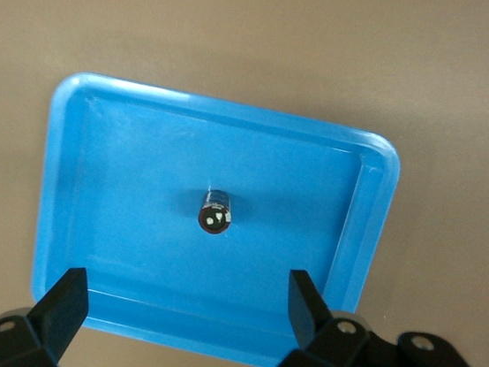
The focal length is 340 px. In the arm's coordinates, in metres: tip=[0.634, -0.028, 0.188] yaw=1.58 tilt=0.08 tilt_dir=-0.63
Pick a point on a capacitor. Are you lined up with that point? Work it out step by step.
Capacitor: at (214, 214)
Where the gripper would land: (207, 197)
Error right in the image ≈ 0.008 m
Error up in the image ≈ -0.011 m
Image right, in the arm's axes = (cos(yaw), sin(yaw)) = (cos(1.58), sin(1.58)) = (-0.009, 1.000)
Image up, in the arm's axes = (-sin(yaw), cos(yaw)) = (-1.000, -0.009)
Move = error right × image right + error up × image up = 0.008 × (-0.009, 1.000) + (-0.011) × (-1.000, -0.009) = (0.011, 0.008) m
New position = tip + move = (0.634, -0.028) + (0.011, 0.008) = (0.645, -0.020) m
Distance to move = √(0.011² + 0.008²) = 0.014 m
Lined up (within 0.02 m)? 0.014 < 0.02, so yes
